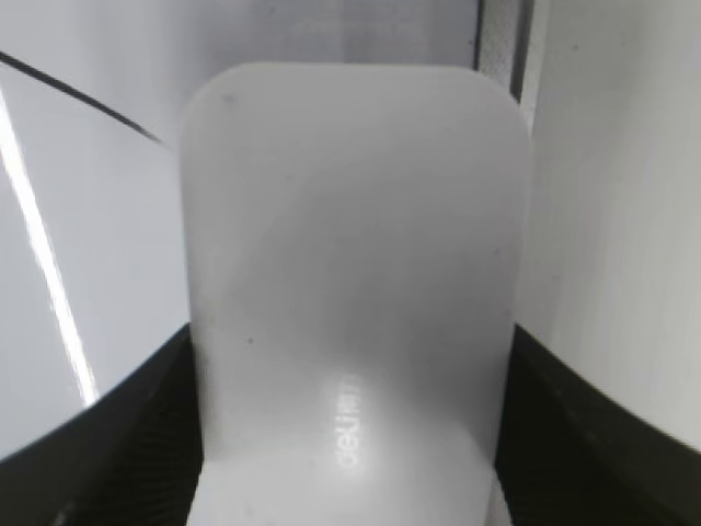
Weighing pixel [62, 109] against the eraser near [351, 275] for camera distance, the nearer is the eraser near [351, 275].
The distance from pixel [299, 198] to pixel [174, 224] is 0.09 m.
Taking pixel [299, 198] as the reference, pixel [536, 171] is farther away by 0.08 m.
The distance of pixel [536, 171] from the eraser near [351, 275] is about 0.10 m.
Pixel [62, 109] and pixel [610, 494] sit about 0.17 m from each other.
The range from the camera to pixel [372, 290] is 0.10 m.
In camera coordinates, pixel [610, 494] has a depth of 0.07 m.
Of pixel [174, 224] and pixel [165, 47], the lower depth value goes to pixel [165, 47].
